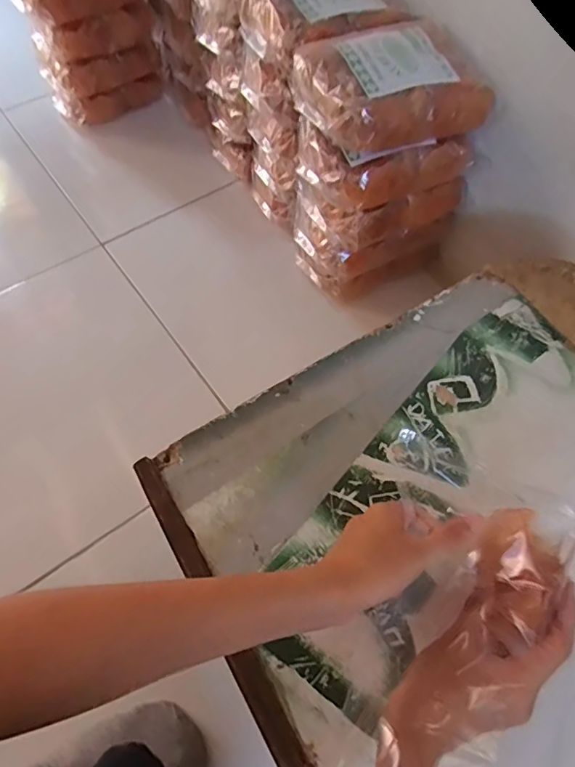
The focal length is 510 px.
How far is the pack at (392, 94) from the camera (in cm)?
52.7
